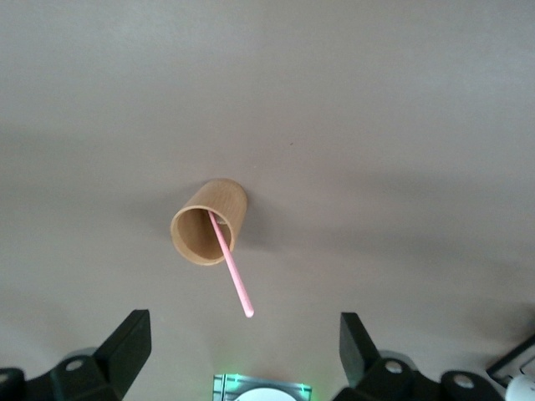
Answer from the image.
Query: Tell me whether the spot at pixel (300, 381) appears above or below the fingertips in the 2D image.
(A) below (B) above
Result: A
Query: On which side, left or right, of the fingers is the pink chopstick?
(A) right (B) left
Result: B
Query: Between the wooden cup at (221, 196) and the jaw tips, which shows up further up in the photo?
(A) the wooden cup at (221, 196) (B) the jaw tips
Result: A
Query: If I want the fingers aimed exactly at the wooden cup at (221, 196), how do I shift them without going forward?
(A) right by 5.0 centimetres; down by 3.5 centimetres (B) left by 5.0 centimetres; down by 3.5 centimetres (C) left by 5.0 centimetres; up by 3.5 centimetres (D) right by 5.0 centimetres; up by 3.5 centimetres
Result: C
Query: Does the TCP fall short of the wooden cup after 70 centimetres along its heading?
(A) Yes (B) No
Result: B
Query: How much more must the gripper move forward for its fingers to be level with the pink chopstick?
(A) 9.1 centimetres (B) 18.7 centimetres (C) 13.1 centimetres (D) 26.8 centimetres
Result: B
